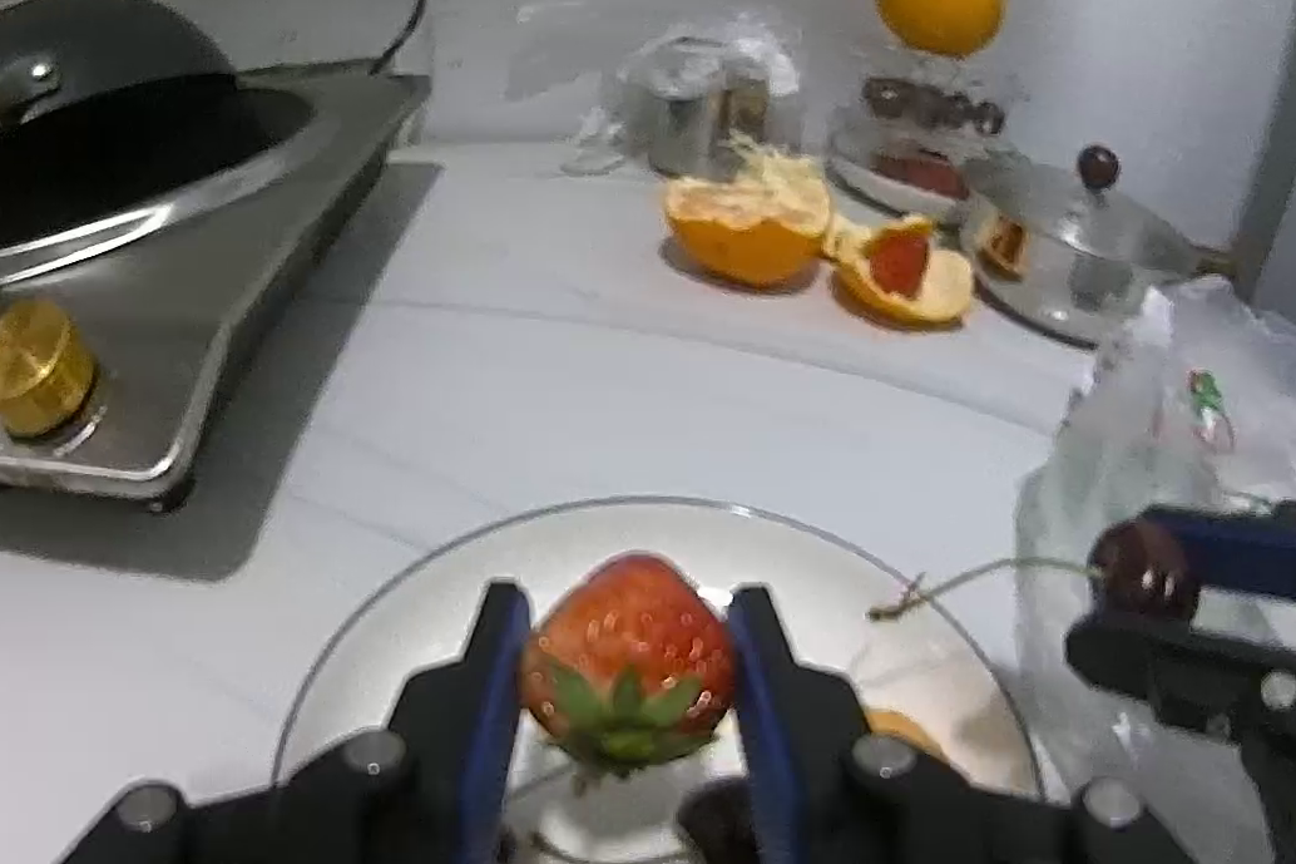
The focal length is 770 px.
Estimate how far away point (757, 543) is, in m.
0.221
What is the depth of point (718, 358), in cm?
35.9
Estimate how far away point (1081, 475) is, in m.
0.231
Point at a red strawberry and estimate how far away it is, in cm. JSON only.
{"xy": [626, 675], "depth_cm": 9.6}
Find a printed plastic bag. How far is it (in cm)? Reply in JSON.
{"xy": [1210, 404], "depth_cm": 27.2}
